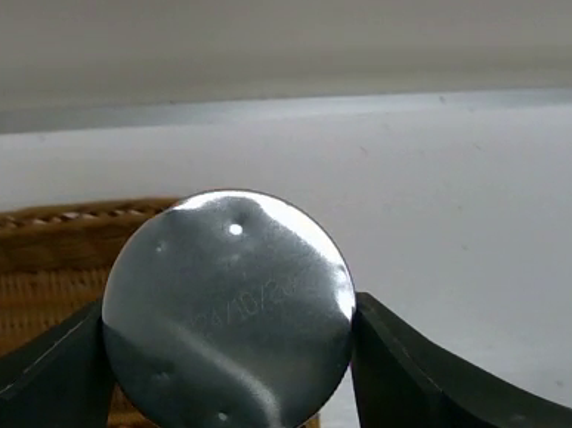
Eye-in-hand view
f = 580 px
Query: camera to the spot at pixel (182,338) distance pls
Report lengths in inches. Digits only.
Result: 5
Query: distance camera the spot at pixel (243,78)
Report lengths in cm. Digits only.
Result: 49
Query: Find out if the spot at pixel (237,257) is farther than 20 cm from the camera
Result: Nope.
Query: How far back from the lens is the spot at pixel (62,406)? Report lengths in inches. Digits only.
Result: 4
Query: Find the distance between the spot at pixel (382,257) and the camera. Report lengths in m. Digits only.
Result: 0.42
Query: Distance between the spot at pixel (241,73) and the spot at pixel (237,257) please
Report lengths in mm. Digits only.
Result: 374
